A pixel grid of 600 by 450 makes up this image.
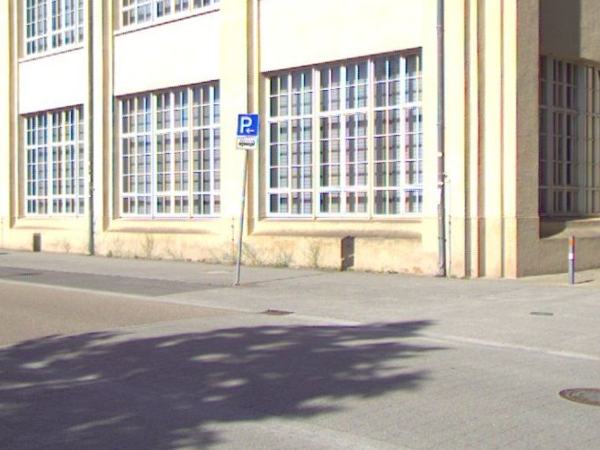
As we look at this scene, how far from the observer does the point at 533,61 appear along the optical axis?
20.7 m

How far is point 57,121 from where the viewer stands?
29.1 meters

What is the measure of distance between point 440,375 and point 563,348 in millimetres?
2845

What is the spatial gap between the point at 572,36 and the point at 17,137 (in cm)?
1858

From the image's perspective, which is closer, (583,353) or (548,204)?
(583,353)

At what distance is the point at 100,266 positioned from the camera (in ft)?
66.1

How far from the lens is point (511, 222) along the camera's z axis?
18.7 meters

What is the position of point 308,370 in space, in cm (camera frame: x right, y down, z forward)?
(6, 127, 814)

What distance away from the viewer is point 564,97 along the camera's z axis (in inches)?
862

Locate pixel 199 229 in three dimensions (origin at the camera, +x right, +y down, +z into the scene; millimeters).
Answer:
(-2692, 103, 23282)

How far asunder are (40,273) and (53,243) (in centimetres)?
1020

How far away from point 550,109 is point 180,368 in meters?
15.2

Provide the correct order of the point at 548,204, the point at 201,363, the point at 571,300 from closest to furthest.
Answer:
the point at 201,363 → the point at 571,300 → the point at 548,204

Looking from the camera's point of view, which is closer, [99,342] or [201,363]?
[201,363]

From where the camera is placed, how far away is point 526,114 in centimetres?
1913

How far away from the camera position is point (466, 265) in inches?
737

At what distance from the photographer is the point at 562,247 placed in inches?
678

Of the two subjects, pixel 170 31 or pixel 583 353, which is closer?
pixel 583 353

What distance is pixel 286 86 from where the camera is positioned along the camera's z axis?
2214 centimetres

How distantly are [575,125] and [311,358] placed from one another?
15255 mm

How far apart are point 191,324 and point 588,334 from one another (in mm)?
4731

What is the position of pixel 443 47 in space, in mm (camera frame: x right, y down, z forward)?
(2863, -3474, 18657)

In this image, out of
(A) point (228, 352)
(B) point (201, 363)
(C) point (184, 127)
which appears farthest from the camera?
(C) point (184, 127)
